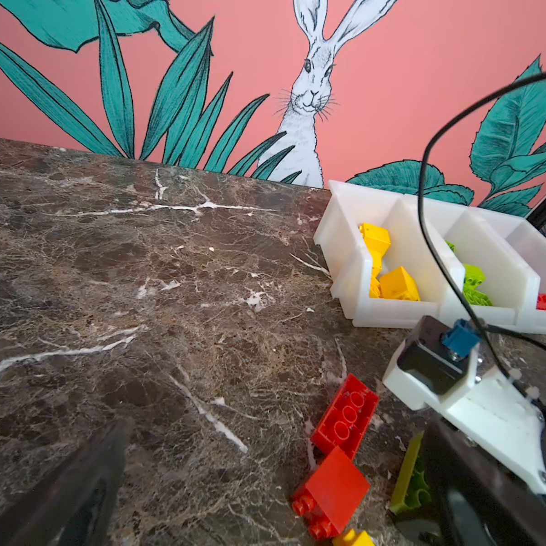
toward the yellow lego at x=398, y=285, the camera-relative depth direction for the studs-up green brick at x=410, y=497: farther
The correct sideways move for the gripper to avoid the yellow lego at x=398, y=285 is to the left.
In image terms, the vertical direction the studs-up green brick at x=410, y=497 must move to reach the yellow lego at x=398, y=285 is up.
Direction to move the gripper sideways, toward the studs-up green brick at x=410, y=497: right.
